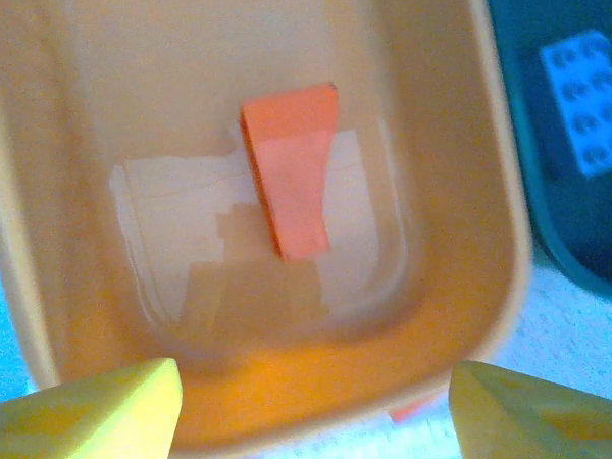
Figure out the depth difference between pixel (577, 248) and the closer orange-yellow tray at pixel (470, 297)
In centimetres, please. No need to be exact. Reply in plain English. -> Just about 5 cm.
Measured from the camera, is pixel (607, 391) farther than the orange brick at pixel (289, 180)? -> yes
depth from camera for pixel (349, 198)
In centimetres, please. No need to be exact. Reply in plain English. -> I'd estimate 19 cm.
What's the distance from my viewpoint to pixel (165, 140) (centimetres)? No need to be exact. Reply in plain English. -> Depth: 18 cm.
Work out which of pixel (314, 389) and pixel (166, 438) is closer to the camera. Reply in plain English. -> It's pixel (166, 438).
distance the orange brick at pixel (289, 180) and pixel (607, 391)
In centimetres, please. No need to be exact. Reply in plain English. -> Just about 21 cm.
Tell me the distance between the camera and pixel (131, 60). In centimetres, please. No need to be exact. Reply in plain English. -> Maybe 18 cm.
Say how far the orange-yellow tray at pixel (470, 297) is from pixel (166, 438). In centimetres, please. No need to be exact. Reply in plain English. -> They're about 12 cm apart.
